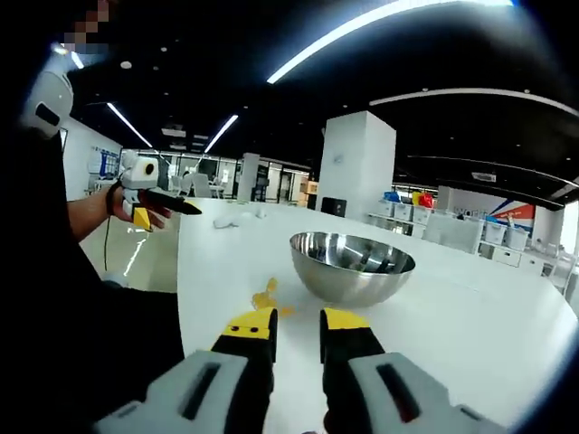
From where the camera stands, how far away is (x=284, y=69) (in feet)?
6.663

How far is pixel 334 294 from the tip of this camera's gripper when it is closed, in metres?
0.104

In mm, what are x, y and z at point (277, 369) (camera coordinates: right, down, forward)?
(-21, 145, 139)

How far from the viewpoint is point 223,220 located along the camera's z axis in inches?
26.75

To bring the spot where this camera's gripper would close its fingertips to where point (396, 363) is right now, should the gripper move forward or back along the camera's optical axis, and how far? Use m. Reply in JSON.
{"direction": "back", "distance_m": 0.080}

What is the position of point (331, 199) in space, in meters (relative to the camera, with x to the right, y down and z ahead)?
(0.541, -0.309, 3.149)

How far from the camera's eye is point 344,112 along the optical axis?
3.364 m

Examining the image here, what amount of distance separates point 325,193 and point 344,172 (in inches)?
22.73

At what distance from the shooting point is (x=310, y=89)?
282.8 cm

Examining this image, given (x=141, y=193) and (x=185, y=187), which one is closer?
(x=141, y=193)

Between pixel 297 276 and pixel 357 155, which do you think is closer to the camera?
pixel 297 276

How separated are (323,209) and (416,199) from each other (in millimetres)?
1577

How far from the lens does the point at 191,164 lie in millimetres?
5899

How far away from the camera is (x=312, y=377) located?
133 millimetres

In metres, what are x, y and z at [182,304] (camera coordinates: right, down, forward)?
(-0.159, 0.118, 0.205)

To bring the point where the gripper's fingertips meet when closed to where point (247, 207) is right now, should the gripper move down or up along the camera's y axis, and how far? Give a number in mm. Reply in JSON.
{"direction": "up", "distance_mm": 132}

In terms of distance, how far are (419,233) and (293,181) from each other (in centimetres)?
410.9

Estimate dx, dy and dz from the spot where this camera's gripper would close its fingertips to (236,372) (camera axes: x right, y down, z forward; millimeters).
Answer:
(-31, -6, -84)

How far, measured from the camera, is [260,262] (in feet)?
1.333

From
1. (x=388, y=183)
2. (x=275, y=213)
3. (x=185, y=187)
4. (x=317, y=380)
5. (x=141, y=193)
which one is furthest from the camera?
(x=185, y=187)

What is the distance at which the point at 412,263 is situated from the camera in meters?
0.244

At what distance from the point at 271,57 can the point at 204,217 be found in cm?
257.7

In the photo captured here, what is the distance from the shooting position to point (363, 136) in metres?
2.921

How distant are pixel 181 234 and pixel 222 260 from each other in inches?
8.85

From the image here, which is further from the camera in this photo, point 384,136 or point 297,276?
point 384,136

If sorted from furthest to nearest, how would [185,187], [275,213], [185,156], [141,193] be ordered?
[185,156]
[185,187]
[275,213]
[141,193]

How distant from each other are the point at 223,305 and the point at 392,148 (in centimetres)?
403.6
